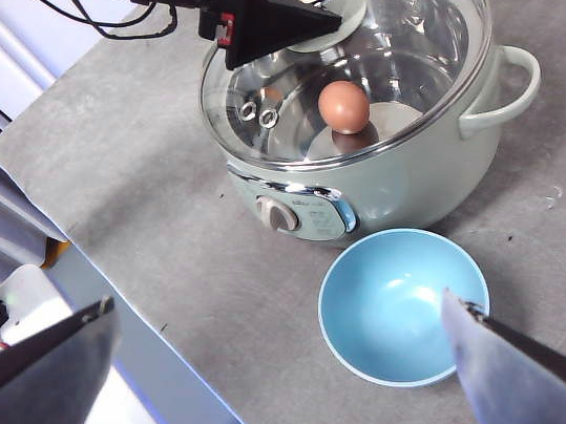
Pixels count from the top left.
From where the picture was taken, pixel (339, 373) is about 38.0 centimeters away.
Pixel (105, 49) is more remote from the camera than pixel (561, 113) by 38.0 centimeters.
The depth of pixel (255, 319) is 43.3 centimeters.
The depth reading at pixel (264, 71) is 45.1 centimeters.
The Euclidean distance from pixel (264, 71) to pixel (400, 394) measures 30.6 centimeters.
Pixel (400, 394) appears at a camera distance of 35.5 centimeters.
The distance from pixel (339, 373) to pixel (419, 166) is 17.6 centimeters.
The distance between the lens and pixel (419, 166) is 33.6 centimeters.
